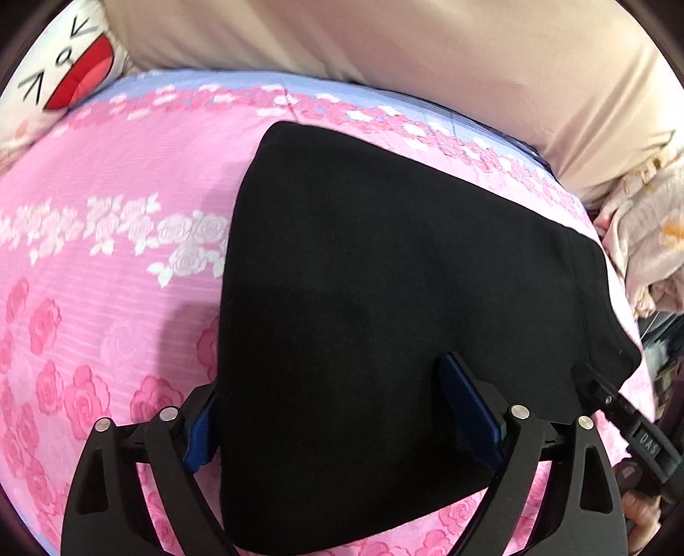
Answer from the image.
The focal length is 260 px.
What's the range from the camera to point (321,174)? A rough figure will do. Approximately 139 mm.
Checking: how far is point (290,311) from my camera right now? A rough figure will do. 101 mm, roughly.
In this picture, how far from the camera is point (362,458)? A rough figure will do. 85 mm, roughly.
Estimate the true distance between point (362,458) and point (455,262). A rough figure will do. ~104 mm
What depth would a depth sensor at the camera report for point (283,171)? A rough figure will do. Estimated at 136 mm.
